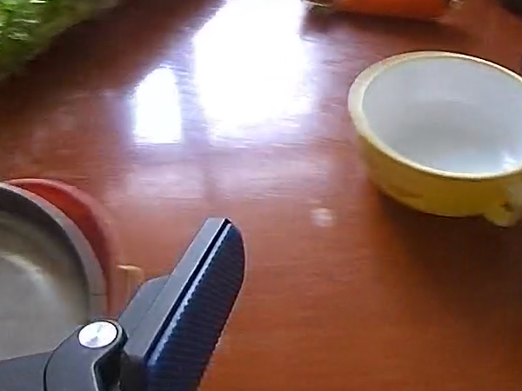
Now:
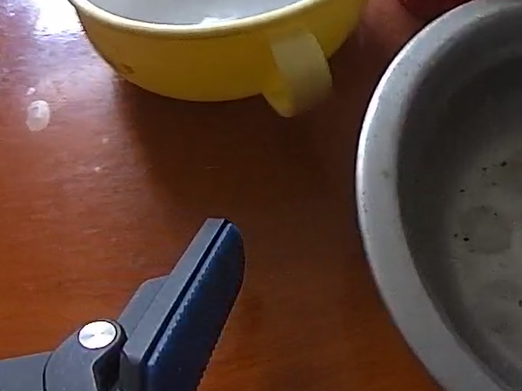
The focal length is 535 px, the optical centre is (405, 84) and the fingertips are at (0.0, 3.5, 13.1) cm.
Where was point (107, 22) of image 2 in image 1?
[408, 165]
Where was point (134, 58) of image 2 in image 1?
[424, 189]
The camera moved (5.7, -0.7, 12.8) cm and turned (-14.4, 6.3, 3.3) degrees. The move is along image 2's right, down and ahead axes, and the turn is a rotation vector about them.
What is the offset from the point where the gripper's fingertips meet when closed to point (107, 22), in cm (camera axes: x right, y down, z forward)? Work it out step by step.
Same point in image 1: (408, 165)
Lens distortion: too large to triangulate
Estimated depth ≈ 12.7 cm
Right of the camera ≈ -8.0 cm
Down from the camera ≈ -1.7 cm
Offset = (right, down, depth) - fingertips = (-8.0, -1.7, 12.7) - (0.0, 3.5, 13.1) = (-8.0, -5.2, -0.4) cm
Would closing now pinch that exact spot? no
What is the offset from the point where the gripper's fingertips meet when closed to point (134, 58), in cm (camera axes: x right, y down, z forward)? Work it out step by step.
Same point in image 1: (424, 189)
Lens distortion: too large to triangulate
Estimated depth ≈ 13.7 cm
Right of the camera ≈ -7.6 cm
Down from the camera ≈ -0.7 cm
Offset = (right, down, depth) - fingertips = (-7.6, -0.7, 13.7) - (0.0, 3.5, 13.1) = (-7.6, -4.2, 0.6) cm
Would closing now pinch that exact spot? no
